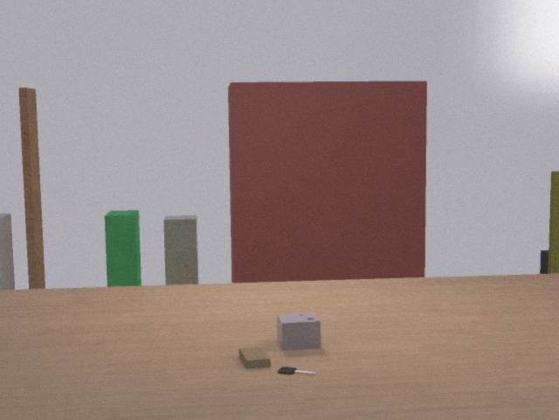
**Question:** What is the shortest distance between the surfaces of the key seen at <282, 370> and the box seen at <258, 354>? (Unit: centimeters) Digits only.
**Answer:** 2

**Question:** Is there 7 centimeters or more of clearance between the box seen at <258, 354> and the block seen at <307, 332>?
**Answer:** nope

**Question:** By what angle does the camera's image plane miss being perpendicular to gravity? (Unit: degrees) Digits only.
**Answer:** 83

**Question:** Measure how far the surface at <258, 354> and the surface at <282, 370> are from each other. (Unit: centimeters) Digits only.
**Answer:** 6

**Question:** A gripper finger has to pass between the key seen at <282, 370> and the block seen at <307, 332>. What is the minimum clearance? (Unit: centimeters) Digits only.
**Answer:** 9

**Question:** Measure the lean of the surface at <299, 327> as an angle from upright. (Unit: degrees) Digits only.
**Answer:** 0

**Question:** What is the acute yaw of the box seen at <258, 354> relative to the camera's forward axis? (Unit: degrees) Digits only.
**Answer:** 13

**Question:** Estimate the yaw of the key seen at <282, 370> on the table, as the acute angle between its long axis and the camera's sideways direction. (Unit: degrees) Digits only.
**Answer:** 22

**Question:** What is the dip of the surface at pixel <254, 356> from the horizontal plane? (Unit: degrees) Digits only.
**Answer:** 2

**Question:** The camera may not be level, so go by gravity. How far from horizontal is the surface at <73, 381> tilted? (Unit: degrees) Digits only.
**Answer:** 0

